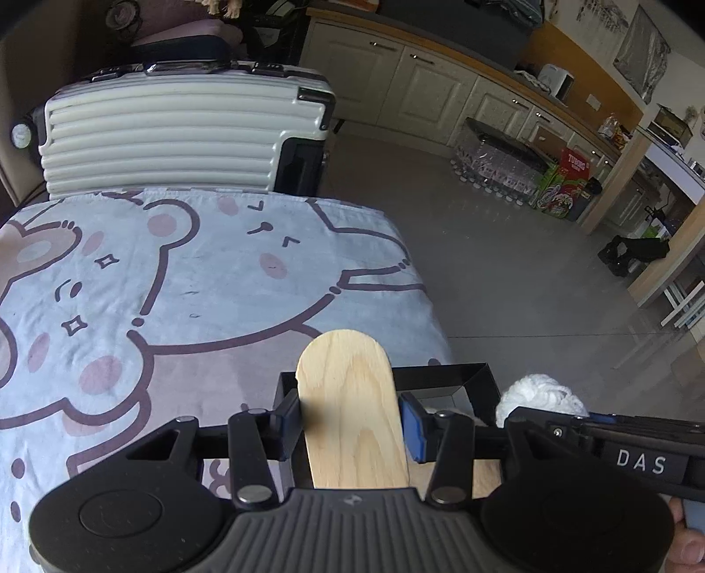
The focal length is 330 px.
The camera is separated from pixel (x=242, y=210) by 44.0cm.
The camera is separated from pixel (x=522, y=411) by 16.1cm.
The camera is separated from pixel (x=406, y=194) by 100.2cm.
The camera is separated from pixel (x=525, y=287) by 87.5cm.
The camera is separated from pixel (x=592, y=208) by 140.2cm.
